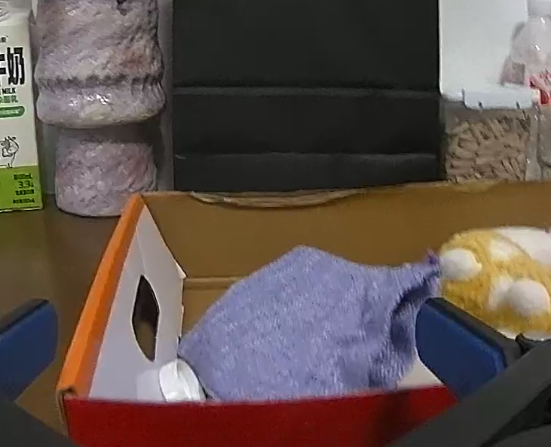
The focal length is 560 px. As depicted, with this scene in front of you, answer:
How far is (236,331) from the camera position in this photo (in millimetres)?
279

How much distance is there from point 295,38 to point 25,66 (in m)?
0.277

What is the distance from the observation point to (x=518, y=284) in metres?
0.283

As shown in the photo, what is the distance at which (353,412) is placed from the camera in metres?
0.169

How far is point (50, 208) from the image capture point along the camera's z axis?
0.572m

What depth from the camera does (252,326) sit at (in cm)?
27.7

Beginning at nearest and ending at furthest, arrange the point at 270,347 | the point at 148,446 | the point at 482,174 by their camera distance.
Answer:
the point at 148,446
the point at 270,347
the point at 482,174

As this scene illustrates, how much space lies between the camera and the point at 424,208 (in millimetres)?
401

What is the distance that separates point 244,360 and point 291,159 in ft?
1.011

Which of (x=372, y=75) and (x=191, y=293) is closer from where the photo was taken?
(x=191, y=293)

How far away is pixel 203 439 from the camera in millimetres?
167

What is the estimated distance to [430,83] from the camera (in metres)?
0.514

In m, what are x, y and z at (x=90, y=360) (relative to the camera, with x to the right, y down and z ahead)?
(-0.064, 0.049, 0.188)

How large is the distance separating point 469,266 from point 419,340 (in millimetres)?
183

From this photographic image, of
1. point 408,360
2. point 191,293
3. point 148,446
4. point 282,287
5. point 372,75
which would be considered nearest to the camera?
point 148,446

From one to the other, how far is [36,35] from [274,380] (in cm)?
46.2

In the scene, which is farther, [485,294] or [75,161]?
[75,161]

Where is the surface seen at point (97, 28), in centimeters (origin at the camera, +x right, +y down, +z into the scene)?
(-16.5, -17.9, 48.1)

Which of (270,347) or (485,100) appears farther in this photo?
(485,100)

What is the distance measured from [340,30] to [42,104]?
0.300 meters

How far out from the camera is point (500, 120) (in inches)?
21.11

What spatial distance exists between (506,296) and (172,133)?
1.298 ft

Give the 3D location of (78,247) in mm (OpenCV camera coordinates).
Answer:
(-172, 24, 473)
